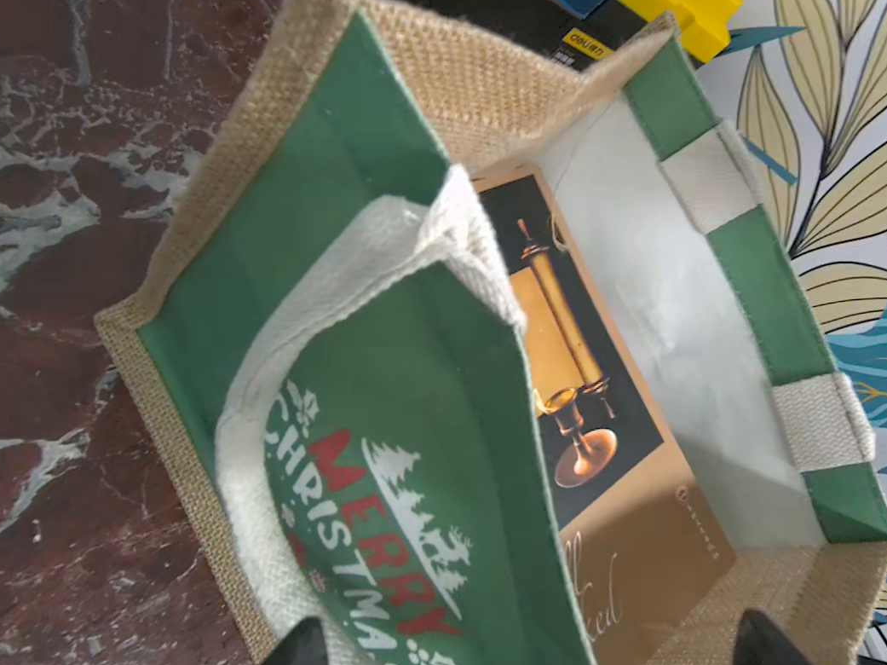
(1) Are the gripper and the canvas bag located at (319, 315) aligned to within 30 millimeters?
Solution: No.
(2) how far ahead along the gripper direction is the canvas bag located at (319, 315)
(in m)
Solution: 0.07
